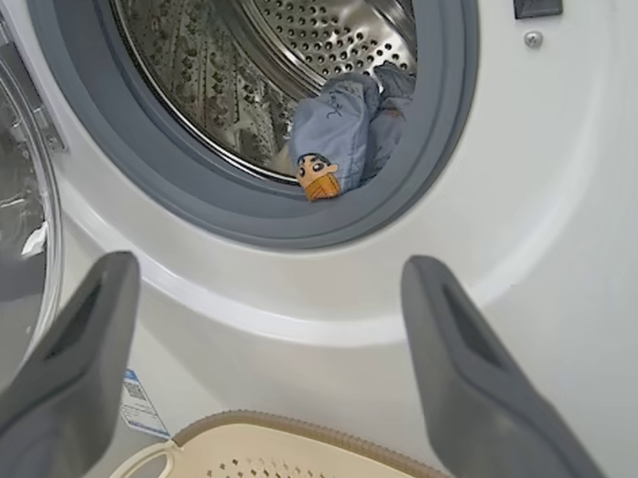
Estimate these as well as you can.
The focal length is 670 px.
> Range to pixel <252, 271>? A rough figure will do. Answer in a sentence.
The distance between the lens and pixel <252, 271> is 21 inches.
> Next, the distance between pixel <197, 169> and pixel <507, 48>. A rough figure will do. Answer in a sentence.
The distance of pixel <197, 169> from pixel <507, 48> is about 11 inches.
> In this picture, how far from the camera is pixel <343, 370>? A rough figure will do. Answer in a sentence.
Seen from the camera, pixel <343, 370> lies at a depth of 20 inches.
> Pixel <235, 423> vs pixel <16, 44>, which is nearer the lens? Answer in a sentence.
Comparing how far pixel <235, 423> and pixel <16, 44> are from the camera, the nearer is pixel <16, 44>.
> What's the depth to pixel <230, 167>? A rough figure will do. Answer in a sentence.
Looking through the camera, pixel <230, 167> is about 22 inches away.
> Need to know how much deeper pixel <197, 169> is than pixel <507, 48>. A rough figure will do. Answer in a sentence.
The extra depth of pixel <197, 169> over pixel <507, 48> is 8 inches.
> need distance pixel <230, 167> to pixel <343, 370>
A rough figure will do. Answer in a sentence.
Between pixel <230, 167> and pixel <343, 370>, the distance is 7 inches.
